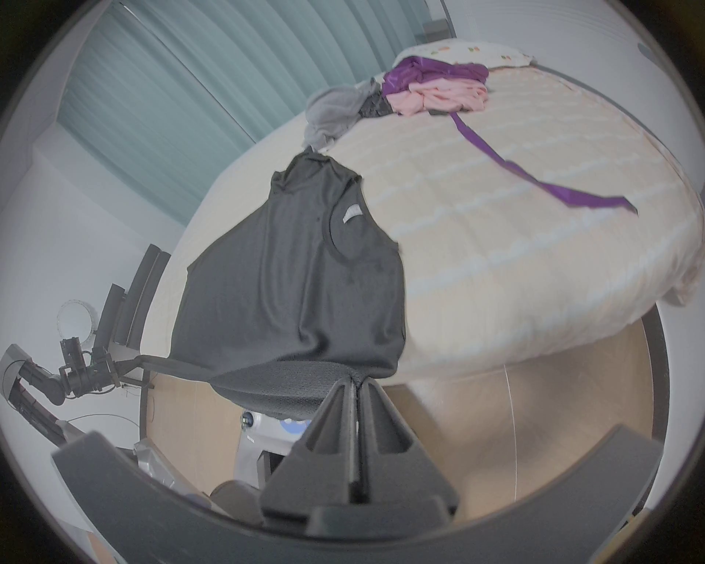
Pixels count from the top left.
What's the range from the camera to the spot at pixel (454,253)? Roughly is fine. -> 181 millimeters.
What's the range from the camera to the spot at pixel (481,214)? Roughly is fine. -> 184 millimeters.
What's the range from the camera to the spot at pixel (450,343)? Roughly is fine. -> 160 millimeters.
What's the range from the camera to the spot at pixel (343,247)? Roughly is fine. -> 249 millimeters.
